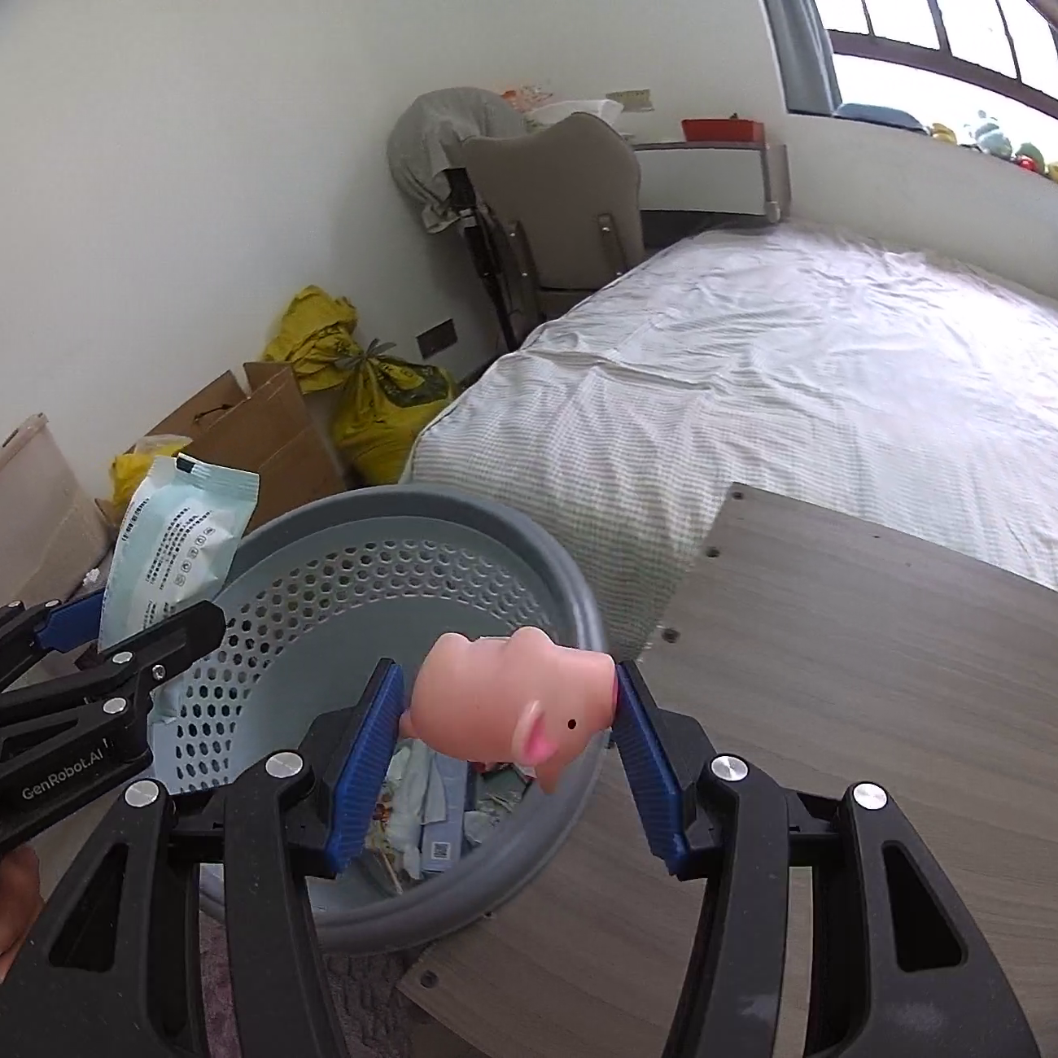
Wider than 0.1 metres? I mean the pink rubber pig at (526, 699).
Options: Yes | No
No
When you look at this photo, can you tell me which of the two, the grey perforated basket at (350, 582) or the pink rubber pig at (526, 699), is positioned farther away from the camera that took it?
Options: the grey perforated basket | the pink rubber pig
the grey perforated basket
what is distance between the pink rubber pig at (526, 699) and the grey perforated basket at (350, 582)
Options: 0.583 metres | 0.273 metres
0.273 metres
